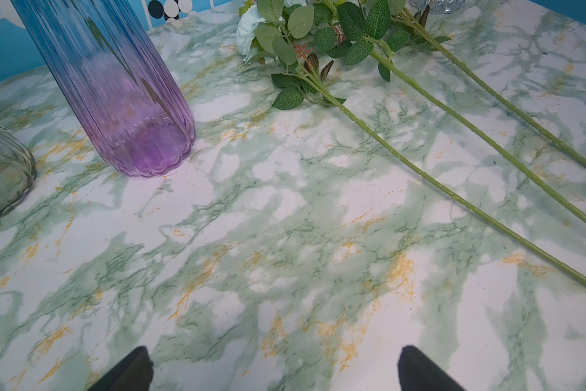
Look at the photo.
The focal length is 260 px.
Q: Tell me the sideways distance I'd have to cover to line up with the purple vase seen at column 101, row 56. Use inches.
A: Close to 5.5 inches left.
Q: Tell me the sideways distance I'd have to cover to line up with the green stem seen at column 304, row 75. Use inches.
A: Close to 1.8 inches right.
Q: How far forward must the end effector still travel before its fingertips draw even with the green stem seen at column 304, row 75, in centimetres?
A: It's 31.7 centimetres.
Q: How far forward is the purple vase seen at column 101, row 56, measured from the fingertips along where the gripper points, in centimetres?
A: Estimated 18.1 centimetres.
